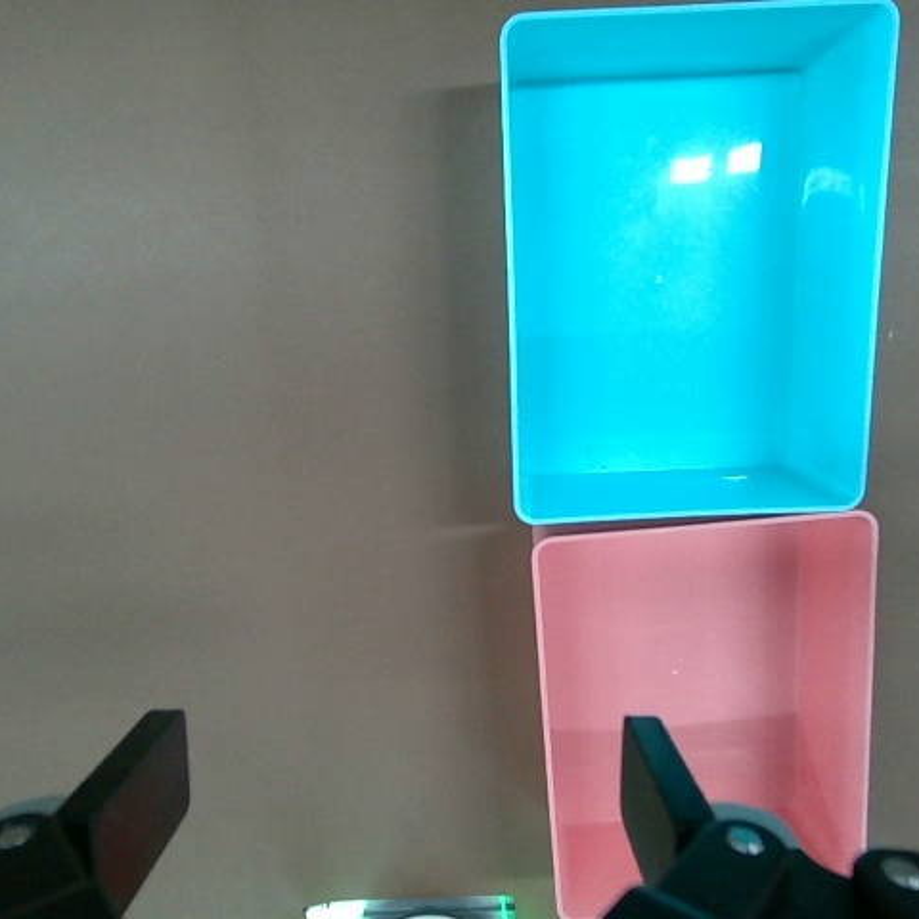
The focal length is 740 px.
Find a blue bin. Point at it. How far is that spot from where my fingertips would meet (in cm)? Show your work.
Where the fingertips would meet: at (411, 732), depth ~ 16.4 cm
Blue bin: at (695, 152), depth ~ 55.2 cm
Forward = object depth - fingertip depth = 55.2 - 16.4 = 38.8 cm
Right of the fingertips ~ 18.7 cm
Down from the fingertips ~ -29.3 cm
Straight-line distance = sqrt(forward**2 + right**2 + down**2) = sqrt(38.8**2 + 18.7**2 + (-29.3)**2) = 52.1 cm
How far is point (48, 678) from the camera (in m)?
0.641
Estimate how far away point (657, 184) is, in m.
0.558
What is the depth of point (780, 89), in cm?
54.3
